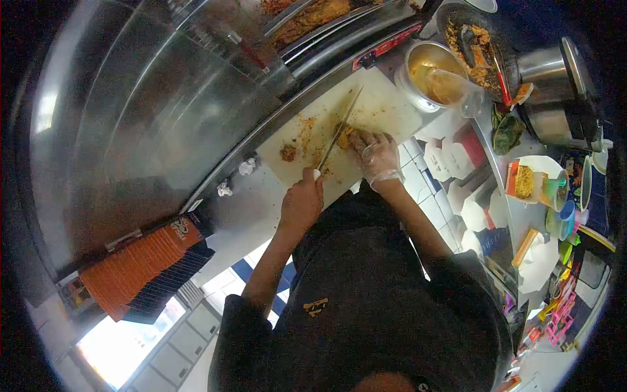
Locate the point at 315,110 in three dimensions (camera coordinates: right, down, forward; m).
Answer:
(0.003, -0.214, 0.479)

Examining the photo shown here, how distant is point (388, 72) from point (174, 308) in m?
2.321

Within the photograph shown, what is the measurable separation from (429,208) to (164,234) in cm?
159.9

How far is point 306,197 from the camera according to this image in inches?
15.83

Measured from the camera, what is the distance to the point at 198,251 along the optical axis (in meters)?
0.475

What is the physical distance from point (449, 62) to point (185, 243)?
83.0cm

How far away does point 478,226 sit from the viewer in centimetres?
92.8

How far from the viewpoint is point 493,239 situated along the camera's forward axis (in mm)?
923

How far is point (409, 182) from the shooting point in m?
1.345

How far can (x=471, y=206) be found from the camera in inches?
36.24

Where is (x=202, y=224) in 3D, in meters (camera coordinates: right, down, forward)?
(-0.353, 0.094, 0.563)

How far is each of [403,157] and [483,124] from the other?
2.834ft

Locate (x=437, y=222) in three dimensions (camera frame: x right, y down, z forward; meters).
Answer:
(0.984, 0.221, 1.379)

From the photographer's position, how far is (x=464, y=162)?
0.981 meters

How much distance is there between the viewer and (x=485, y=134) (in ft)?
1.420

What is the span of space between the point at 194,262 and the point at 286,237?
0.909 ft

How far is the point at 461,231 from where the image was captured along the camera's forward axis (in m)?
1.190
